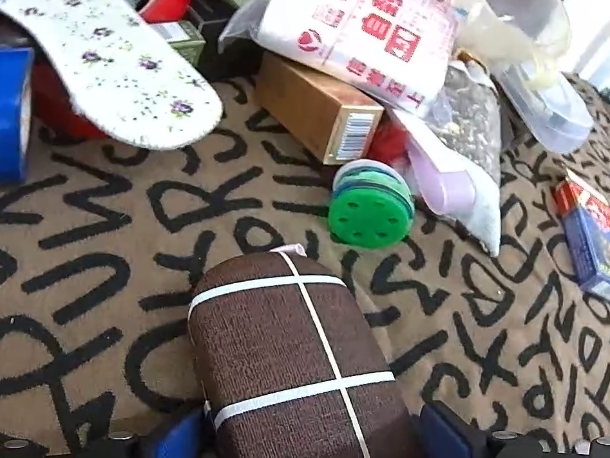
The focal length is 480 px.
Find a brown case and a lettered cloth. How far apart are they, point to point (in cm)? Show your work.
Brown case: pixel (298, 384), depth ≈ 13.4 cm
Lettered cloth: pixel (2, 326), depth ≈ 14.3 cm
Difference in the image plane ≈ 10.5 cm
Depth difference = 14.3 - 13.4 = 0.9 cm
Straight-line distance = sqrt(difference in the image plane^2 + depth difference^2) = sqrt(10.5^2 + 0.9^2) = 10.5 cm
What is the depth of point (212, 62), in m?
0.232
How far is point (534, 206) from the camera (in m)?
0.301
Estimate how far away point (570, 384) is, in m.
0.229
